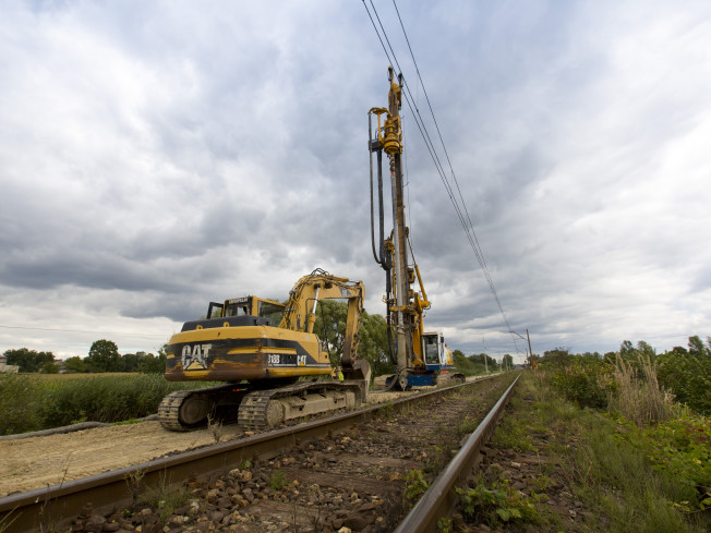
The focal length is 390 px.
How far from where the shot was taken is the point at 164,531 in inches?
104

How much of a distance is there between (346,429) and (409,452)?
1.55 meters

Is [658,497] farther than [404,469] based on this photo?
No

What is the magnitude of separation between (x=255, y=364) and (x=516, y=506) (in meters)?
4.75

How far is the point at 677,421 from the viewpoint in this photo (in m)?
5.07

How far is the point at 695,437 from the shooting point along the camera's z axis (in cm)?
445

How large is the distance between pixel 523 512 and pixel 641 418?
566 centimetres

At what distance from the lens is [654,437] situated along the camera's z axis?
526 cm

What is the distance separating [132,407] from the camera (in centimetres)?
1084

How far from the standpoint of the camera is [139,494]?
121 inches

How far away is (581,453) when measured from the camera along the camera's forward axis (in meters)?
4.74

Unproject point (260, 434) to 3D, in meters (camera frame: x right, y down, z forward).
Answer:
(-1.26, 2.21, 5.04)

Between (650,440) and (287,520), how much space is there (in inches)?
171

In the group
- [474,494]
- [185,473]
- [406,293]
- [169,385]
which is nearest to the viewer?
[474,494]

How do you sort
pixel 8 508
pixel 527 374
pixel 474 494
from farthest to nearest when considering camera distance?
pixel 527 374 > pixel 474 494 > pixel 8 508

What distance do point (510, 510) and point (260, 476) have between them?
7.57 feet

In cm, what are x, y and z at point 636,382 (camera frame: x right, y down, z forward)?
(536, 223, 767)

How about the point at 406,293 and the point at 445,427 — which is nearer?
the point at 445,427

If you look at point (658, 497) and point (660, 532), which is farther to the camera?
point (658, 497)

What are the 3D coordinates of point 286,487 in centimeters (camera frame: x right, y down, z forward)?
(-65, 206, 357)

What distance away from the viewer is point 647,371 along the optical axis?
23.9ft

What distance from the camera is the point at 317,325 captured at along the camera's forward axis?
28288mm

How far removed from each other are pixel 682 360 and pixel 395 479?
32.4 ft
